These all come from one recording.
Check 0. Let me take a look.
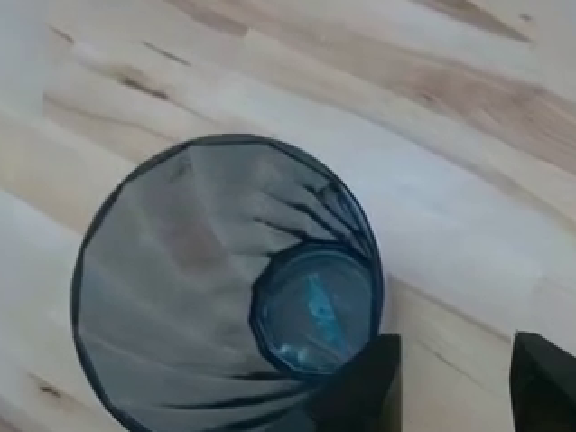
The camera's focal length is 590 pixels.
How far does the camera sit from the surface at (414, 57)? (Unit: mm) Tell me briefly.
The scene depth at the surface at (414, 57) is 289 millimeters.

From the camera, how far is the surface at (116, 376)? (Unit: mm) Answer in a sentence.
By my estimate, the surface at (116, 376) is 168 millimeters from the camera.

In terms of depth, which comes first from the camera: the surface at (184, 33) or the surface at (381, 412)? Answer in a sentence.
For the surface at (184, 33) versus the surface at (381, 412), closer to the camera is the surface at (381, 412).

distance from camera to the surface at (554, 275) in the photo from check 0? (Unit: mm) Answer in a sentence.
Relative to the camera, the surface at (554, 275) in the photo from check 0 sits at a depth of 246 millimeters.

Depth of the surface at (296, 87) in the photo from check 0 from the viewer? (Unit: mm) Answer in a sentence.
Relative to the camera, the surface at (296, 87) in the photo from check 0 sits at a depth of 304 millimeters.

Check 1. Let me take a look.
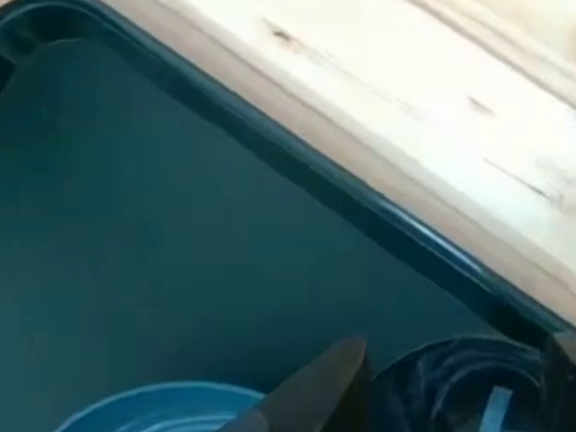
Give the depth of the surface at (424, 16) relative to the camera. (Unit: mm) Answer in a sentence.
From the lens, the surface at (424, 16) is about 322 millimeters away.

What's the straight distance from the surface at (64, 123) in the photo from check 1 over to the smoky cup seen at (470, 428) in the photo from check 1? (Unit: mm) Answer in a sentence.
Between the surface at (64, 123) in the photo from check 1 and the smoky cup seen at (470, 428) in the photo from check 1, the distance is 299 millimeters.

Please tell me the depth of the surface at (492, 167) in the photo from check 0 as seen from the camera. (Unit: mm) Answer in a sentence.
Looking through the camera, the surface at (492, 167) in the photo from check 0 is about 266 millimeters away.

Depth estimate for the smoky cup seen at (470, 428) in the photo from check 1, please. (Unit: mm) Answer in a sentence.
The distance between the lens and the smoky cup seen at (470, 428) in the photo from check 1 is 270 millimeters.

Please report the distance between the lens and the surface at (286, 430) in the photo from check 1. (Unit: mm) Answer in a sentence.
The image puts the surface at (286, 430) in the photo from check 1 at a depth of 69 millimeters.

